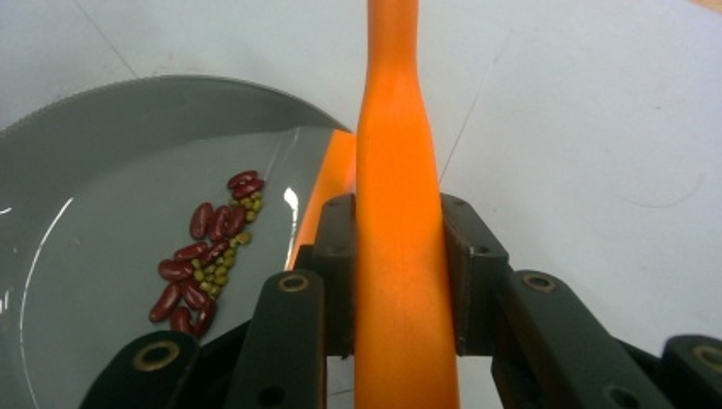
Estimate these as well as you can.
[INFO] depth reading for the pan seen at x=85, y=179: 18.7 cm.
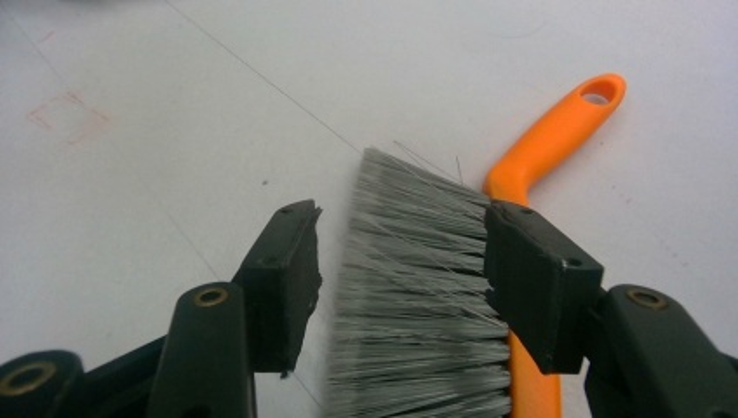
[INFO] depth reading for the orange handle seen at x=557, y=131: 19.1 cm.
